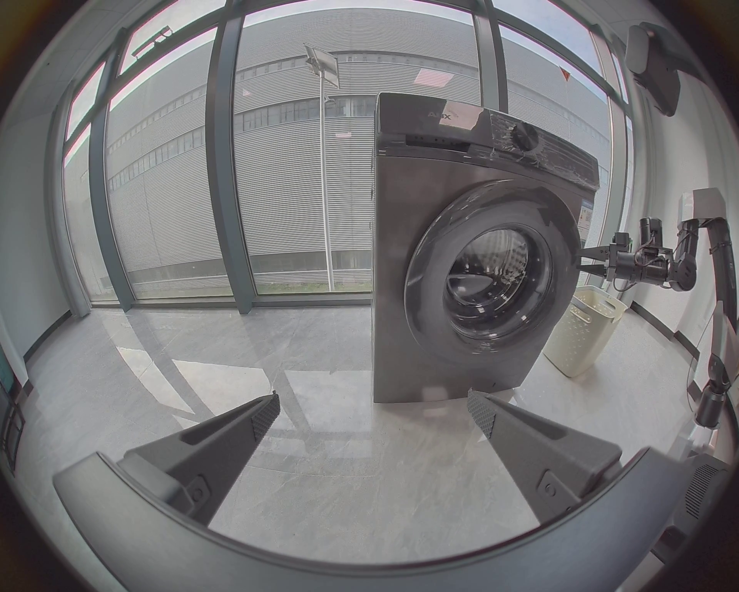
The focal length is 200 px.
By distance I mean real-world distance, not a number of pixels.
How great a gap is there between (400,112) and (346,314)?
1005mm

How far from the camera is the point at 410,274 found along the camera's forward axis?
380mm

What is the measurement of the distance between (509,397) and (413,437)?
42.1 cm

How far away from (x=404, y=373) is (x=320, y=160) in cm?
106.0

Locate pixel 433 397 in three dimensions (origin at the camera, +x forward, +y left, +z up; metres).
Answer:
(0.622, -0.222, -0.348)

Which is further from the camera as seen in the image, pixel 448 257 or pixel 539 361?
pixel 539 361

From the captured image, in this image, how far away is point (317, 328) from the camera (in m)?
1.03

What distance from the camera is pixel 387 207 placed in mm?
346

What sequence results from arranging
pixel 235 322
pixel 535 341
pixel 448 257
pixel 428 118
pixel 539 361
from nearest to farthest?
pixel 428 118 < pixel 448 257 < pixel 535 341 < pixel 539 361 < pixel 235 322

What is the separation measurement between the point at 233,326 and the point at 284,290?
1.293ft

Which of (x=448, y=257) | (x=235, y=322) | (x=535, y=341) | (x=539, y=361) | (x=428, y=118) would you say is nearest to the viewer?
(x=428, y=118)

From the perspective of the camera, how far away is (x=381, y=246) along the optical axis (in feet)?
1.25

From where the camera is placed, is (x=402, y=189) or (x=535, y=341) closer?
(x=402, y=189)

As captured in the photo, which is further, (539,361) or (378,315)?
(539,361)

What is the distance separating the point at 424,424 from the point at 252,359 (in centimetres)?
76.6

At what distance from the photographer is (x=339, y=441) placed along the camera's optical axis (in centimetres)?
52.3

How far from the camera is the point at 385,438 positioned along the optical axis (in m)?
0.54

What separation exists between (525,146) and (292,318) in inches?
47.49

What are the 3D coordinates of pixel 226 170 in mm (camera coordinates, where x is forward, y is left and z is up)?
(823, 767, 674)

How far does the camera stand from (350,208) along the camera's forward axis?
103.8 centimetres

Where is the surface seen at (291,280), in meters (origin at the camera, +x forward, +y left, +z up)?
(1.219, 0.497, 0.099)

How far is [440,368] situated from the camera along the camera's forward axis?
54.8 cm

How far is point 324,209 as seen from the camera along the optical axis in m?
1.03
